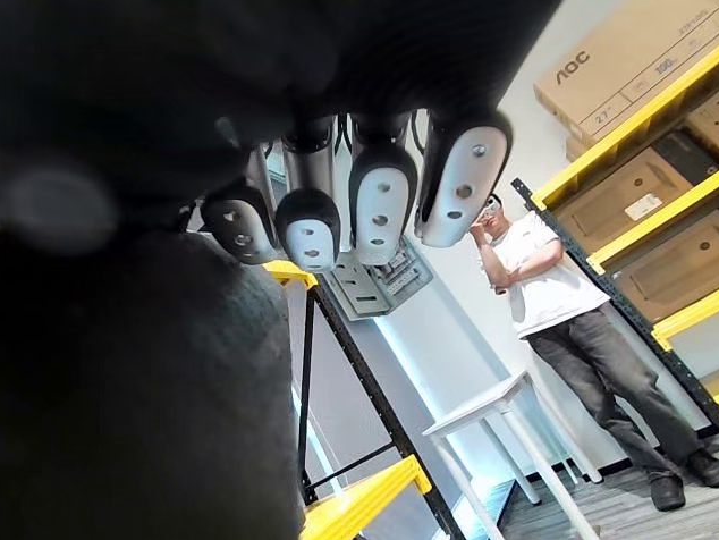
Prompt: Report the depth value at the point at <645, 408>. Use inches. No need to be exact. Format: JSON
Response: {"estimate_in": 49}

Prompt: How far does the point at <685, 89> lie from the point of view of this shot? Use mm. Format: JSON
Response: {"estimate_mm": 1310}

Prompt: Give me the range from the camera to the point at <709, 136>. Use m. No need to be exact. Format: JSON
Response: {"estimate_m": 1.37}

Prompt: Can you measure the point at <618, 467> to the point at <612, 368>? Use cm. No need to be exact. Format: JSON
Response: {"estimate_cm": 66}

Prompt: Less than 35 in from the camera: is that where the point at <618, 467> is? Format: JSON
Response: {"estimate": false}

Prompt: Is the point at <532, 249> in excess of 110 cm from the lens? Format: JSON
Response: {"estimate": true}

